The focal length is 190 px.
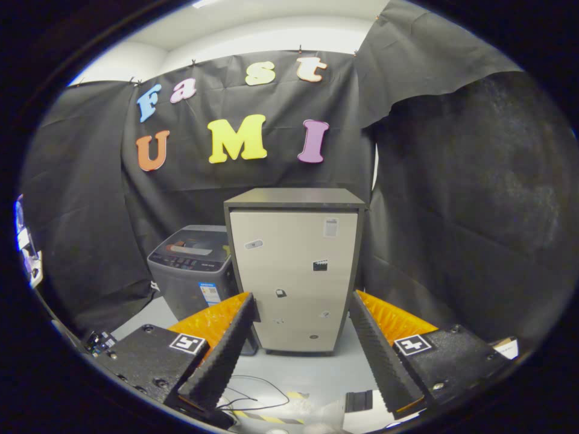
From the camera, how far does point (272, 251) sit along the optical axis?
54.2 cm

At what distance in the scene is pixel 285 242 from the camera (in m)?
0.530

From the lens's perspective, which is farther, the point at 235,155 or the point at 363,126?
the point at 235,155

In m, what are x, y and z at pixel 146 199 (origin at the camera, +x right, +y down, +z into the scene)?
(-1.052, -0.145, 1.120)

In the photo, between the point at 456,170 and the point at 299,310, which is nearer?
the point at 456,170

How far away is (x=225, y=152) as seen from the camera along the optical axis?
3.484 feet

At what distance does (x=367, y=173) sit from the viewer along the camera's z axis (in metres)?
1.005

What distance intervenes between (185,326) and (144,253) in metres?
1.588

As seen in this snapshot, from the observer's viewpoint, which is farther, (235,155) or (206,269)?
(235,155)

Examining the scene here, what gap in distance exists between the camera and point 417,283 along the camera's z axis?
0.643 meters

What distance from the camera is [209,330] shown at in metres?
0.090

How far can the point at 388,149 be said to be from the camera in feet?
2.708

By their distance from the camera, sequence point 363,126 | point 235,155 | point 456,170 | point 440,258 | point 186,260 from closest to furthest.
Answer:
point 456,170 < point 440,258 < point 186,260 < point 363,126 < point 235,155

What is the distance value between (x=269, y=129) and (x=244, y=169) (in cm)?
31.0

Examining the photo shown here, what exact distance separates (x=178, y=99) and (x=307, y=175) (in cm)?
113.9

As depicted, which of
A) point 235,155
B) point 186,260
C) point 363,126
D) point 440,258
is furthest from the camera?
point 235,155

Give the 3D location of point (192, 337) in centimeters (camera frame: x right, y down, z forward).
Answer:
(-5.3, 7.1, 7.2)

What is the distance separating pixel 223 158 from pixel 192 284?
32.55 inches

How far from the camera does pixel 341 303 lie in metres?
0.578

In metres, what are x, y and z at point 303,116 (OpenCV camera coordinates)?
(0.069, -0.684, 0.999)

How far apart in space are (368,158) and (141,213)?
160.2 cm

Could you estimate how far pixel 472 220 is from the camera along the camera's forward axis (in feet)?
1.172

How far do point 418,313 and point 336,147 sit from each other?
43.07 inches
